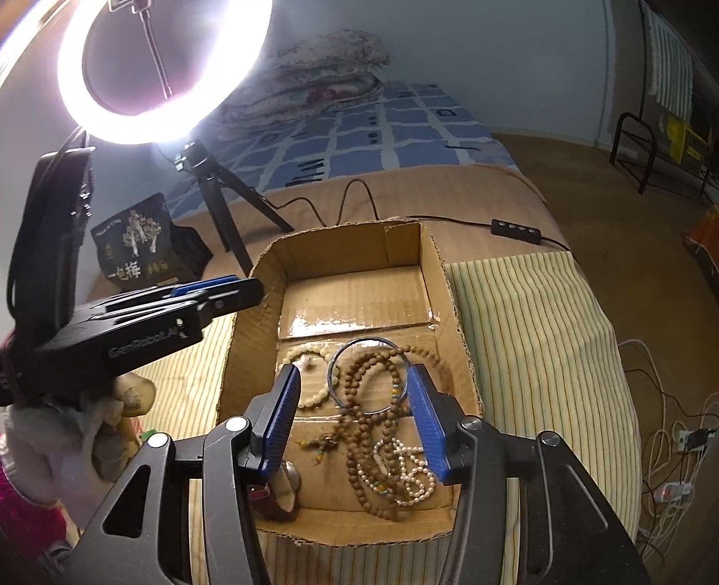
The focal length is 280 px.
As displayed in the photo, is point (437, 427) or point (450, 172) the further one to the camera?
point (450, 172)

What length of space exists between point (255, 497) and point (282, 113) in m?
1.11

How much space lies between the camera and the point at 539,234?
285mm

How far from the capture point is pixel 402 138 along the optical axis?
57.5 cm

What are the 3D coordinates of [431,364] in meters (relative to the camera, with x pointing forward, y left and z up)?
(0.228, -0.067, -0.056)

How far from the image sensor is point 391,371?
9.08 inches

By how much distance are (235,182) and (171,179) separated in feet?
2.42

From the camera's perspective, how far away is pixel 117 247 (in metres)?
0.34

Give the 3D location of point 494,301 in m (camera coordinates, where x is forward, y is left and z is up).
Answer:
(0.251, -0.140, -0.002)

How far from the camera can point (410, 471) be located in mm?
173

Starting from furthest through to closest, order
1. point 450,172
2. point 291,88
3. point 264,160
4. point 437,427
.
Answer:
point 291,88 → point 264,160 → point 450,172 → point 437,427

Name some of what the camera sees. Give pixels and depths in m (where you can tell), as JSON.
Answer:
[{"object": "pearl string", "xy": [405, 473]}, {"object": "glossy tape", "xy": [355, 320], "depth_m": 0.268}, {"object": "metal bangle", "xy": [369, 374]}, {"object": "ring light", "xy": [164, 68]}, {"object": "cardboard box", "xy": [432, 252], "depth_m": 0.238}]

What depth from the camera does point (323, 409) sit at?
223 mm

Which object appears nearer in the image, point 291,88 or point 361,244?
point 361,244

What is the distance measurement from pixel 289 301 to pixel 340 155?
1.415ft

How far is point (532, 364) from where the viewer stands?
0.668 feet

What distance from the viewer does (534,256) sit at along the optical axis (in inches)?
10.65

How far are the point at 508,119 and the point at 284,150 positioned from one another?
1.32 metres
